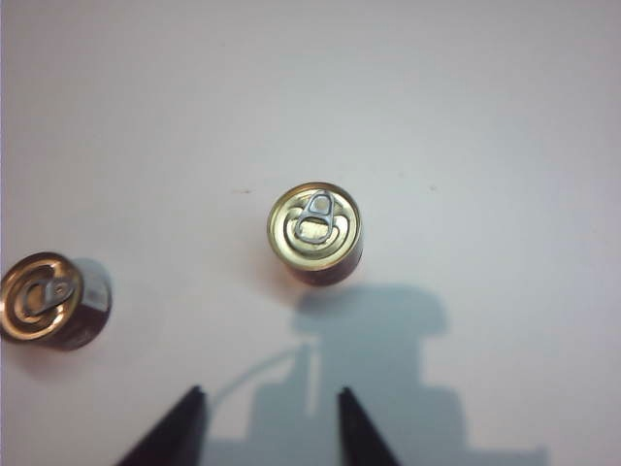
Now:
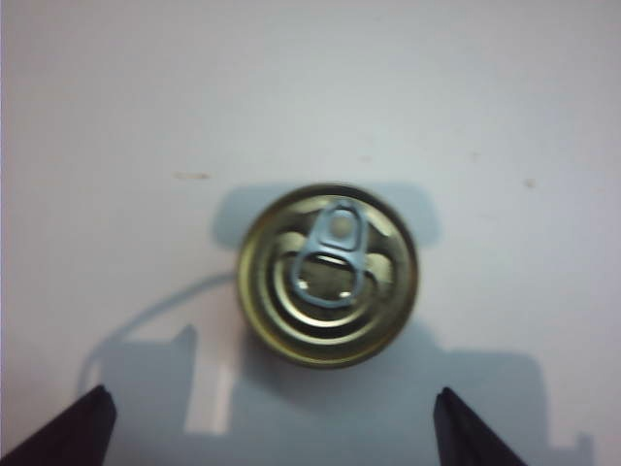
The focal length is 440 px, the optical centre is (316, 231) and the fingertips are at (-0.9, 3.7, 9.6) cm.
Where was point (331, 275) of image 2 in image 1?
[317, 227]
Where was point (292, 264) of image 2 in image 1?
[296, 223]
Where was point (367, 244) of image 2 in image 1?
[334, 211]
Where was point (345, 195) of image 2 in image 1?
[323, 189]
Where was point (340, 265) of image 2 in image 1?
[321, 222]
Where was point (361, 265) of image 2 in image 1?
[331, 221]
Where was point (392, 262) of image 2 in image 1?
[347, 220]
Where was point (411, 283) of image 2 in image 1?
[356, 228]
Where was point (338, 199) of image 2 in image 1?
[319, 191]
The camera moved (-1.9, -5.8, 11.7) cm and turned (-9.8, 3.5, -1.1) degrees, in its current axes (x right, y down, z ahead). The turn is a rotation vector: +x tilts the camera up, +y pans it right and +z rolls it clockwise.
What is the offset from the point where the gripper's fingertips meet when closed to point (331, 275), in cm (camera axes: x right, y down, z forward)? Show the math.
In image 1: (317, 227)
Lens distortion: small
Without the rotation = (317, 227) rotated by (9.8, -3.5, 1.1) degrees = (291, 151)
Shift in y = 151 − 275 = -124 px
Pixels from centre = 151 − 231 = -80 px
Depth = (focal length × move down − pixels from centre × move ahead) ÷ shift = (440 × (-5.8) − (-80) × 11.7) ÷ (-124) = (-2552 − (-936)) ÷ (-124) = -1616 ÷ (-124) = 13.0 cm
Right of the camera = (x − centre x) × depth ÷ focal length = (331 − 316) × 13.0 ÷ 440 = 0.4 cm
Down from the camera = (y − centre y) × depth ÷ focal length = (275 − 231) × 13.0 ÷ 440 = 1.3 cm
From the fingertips = (right, down, depth) − fingertips = (0.4, 1.3, 13.0) − (-0.9, 3.7, 9.6) = (1.3, -2.4, 3.4) cm
Between the fingers? no
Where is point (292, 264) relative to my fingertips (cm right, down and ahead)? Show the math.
In image 1: (296, 223)
Lens distortion: small
Without the rotation = (296, 223) rotated by (9.8, -3.5, 1.1) degrees = (269, 146)
Shift in y = 146 − 264 = -118 px
Pixels from centre = 146 − 231 = -85 px
Depth = (focal length × move down − pixels from centre × move ahead) ÷ shift = (440 × (-5.8) − (-85) × 11.7) ÷ (-118) = (-2552 − (-994.5)) ÷ (-118) = -1557.5 ÷ (-118) = 13.2 cm
Right of the camera = (x − centre x) × depth ÷ focal length = (292 − 316) × 13.2 ÷ 440 = -0.7 cm
Down from the camera = (y − centre y) × depth ÷ focal length = (264 − 231) × 13.2 ÷ 440 = 1.0 cm
From the fingertips = (right, down, depth) − fingertips = (-0.7, 1.0, 13.2) − (-0.9, 3.7, 9.6) = (0.2, -2.7, 3.6) cm
Between the fingers? no
